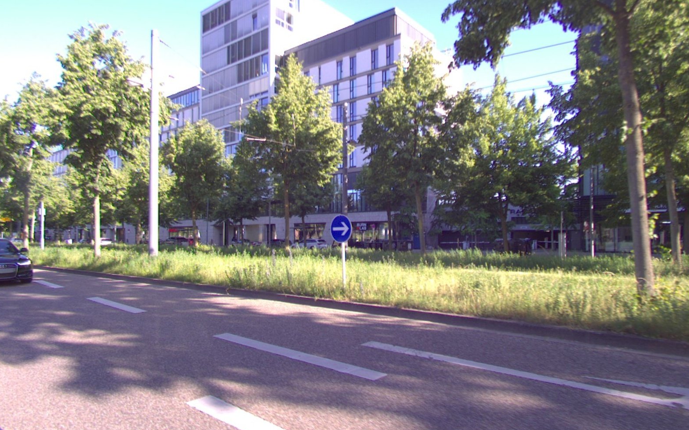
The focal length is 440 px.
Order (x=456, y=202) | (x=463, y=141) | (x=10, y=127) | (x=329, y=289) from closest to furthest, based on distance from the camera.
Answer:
(x=329, y=289)
(x=463, y=141)
(x=10, y=127)
(x=456, y=202)

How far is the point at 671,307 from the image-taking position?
538 centimetres

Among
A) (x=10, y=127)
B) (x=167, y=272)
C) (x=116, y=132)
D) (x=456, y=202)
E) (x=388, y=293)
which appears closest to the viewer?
(x=388, y=293)

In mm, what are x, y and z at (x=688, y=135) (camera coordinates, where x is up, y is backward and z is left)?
(2981, -16851, -13305)

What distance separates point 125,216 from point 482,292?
69.1 meters

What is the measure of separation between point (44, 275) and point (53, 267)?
868mm

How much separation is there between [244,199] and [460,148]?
3229 cm

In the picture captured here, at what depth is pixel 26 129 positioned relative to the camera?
24878 mm

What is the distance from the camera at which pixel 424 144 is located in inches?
913

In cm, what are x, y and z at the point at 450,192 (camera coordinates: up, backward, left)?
(151, -3037, -742)

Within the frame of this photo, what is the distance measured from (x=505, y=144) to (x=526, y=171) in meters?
2.45

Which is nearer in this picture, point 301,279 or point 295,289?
point 295,289

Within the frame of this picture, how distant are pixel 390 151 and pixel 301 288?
1413cm

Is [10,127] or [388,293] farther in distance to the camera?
[10,127]

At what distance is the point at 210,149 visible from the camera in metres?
33.0

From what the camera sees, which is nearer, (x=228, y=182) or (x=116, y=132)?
(x=116, y=132)

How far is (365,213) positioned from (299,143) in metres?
30.7

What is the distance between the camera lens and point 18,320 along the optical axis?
790cm

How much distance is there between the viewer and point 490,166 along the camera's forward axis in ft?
107

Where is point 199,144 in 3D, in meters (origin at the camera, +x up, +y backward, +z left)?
(5.11, -33.04, 10.86)

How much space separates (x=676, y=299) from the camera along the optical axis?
5.91 meters

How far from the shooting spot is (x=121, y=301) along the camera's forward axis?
32.8 ft

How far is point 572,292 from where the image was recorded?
6937mm
